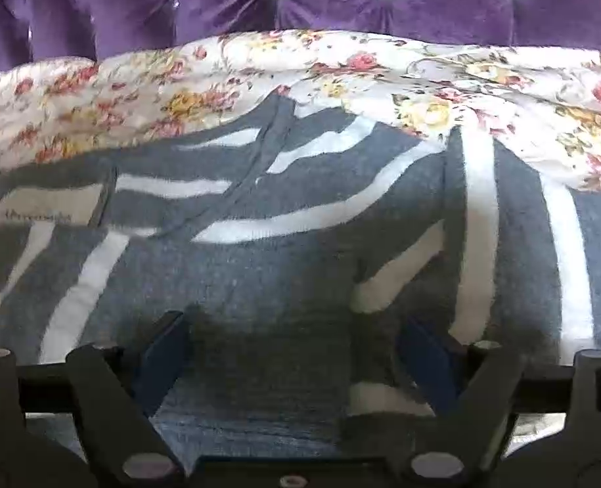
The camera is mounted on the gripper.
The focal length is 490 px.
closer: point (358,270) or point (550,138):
point (358,270)
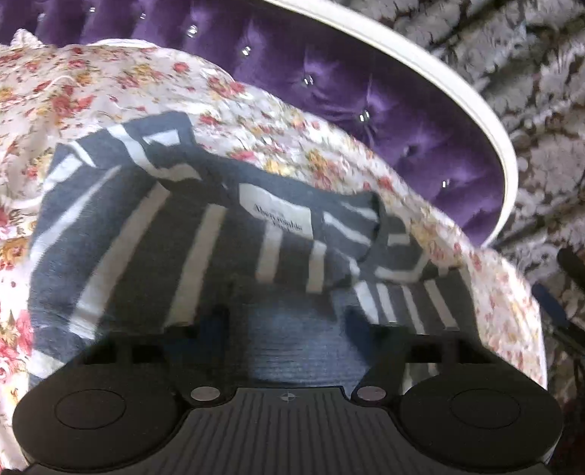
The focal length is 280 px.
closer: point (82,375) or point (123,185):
point (82,375)
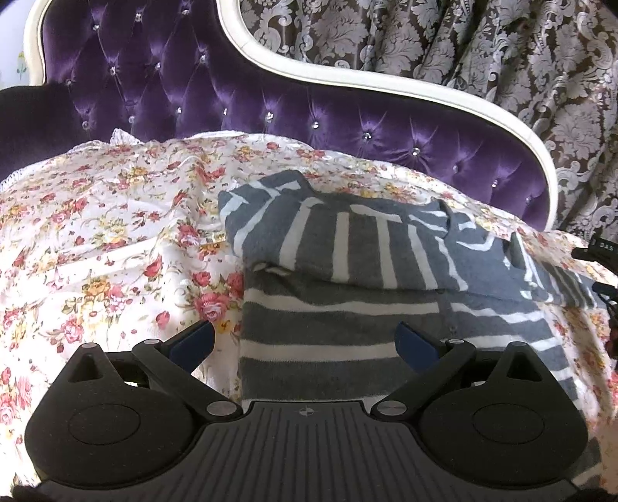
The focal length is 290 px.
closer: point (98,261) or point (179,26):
point (98,261)
